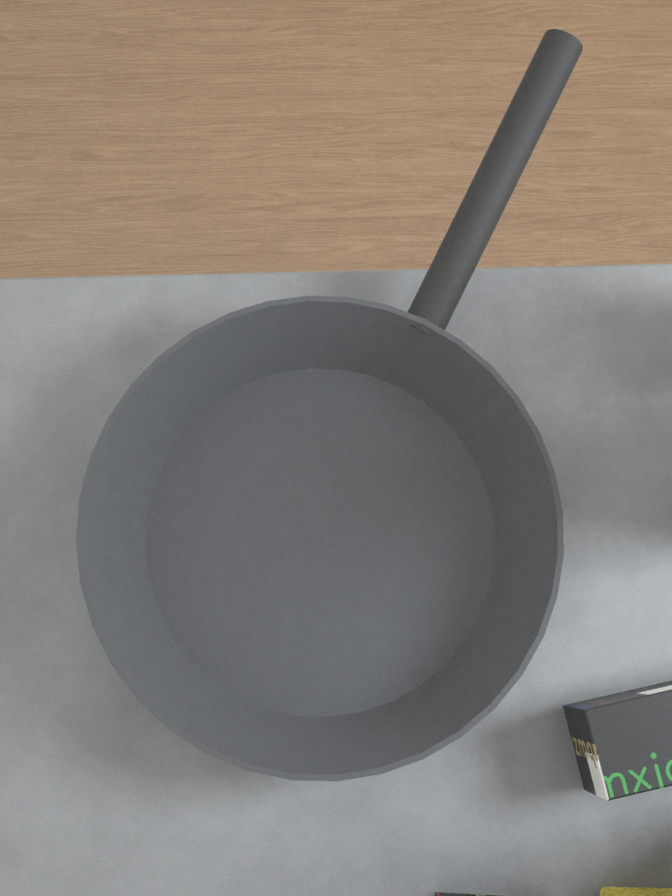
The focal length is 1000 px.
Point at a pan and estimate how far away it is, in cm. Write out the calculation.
Location: (332, 514)
Edge pixels: (297, 297), (554, 604)
Apparent size = sqrt((554 - 297)**2 + (604 - 297)**2) = 400 px
Physical size ~ 20.1 cm
Depth = focal length * physical size / apparent size = 1000 * 20.1 / 400 = 50.2 cm
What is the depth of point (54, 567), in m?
0.529
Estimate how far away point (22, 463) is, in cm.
54.0
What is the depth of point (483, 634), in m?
0.514
